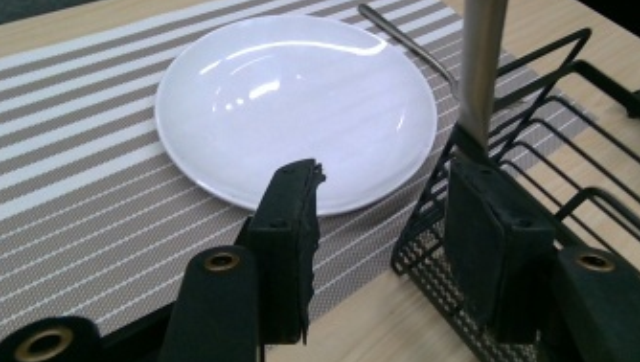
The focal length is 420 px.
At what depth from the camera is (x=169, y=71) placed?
310 millimetres

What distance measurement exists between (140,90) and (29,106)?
0.074 m

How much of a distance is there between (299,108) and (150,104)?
110 millimetres

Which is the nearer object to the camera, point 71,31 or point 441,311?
point 441,311

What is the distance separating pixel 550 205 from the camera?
0.285 m

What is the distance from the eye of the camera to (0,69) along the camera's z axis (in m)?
0.327

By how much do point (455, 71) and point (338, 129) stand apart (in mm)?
131

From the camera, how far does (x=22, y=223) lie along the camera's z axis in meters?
0.255

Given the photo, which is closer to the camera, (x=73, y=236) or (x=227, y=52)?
(x=73, y=236)

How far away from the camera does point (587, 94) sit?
0.355 m

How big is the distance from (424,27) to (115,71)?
27.4cm

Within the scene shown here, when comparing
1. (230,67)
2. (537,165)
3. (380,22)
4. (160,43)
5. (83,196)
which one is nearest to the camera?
(83,196)

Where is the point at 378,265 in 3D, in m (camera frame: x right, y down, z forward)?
(0.036, 0.051, 0.250)

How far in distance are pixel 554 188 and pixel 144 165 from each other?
0.946 feet

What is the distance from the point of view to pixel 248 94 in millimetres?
319

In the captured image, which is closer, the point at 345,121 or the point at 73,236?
the point at 73,236

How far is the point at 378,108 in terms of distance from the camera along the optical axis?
0.318 meters

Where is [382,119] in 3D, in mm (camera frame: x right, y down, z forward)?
(48, -46, 311)

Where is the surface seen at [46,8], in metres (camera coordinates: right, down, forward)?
(-0.876, -0.557, 1.386)

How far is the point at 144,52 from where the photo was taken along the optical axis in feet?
1.143

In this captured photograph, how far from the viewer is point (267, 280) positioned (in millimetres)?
79

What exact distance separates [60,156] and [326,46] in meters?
0.212

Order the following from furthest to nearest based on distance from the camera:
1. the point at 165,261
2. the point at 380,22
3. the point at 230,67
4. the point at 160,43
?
the point at 380,22 → the point at 160,43 → the point at 230,67 → the point at 165,261
